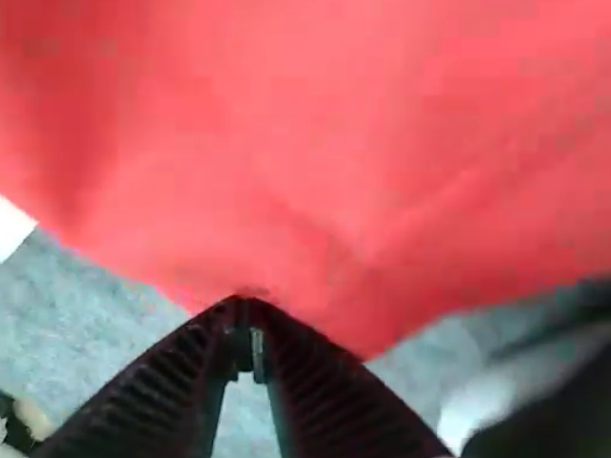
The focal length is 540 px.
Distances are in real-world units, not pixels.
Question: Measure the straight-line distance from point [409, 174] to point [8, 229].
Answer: 116mm

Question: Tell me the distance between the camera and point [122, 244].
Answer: 147mm

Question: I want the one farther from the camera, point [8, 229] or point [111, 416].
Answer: point [8, 229]

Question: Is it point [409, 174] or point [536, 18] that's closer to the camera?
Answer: point [536, 18]

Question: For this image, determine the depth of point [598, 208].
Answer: 112mm

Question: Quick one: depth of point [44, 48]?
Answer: 120mm

